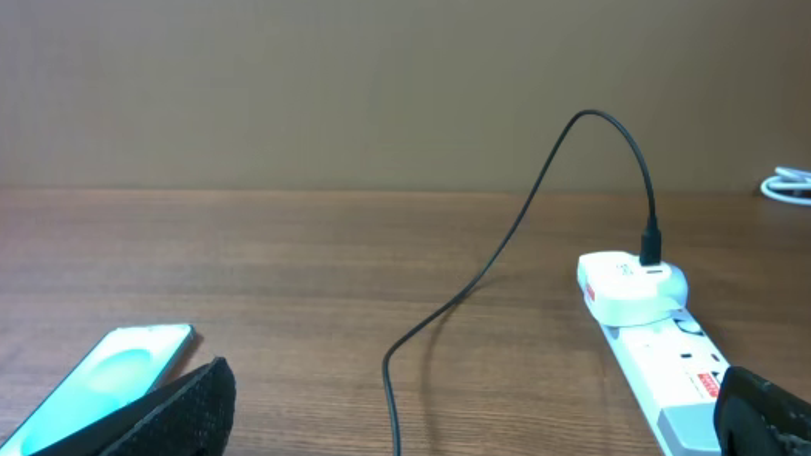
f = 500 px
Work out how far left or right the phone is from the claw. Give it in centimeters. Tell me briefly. From here, 25.5 centimetres to the left.
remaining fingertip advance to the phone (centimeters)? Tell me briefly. Estimated 20.9 centimetres.
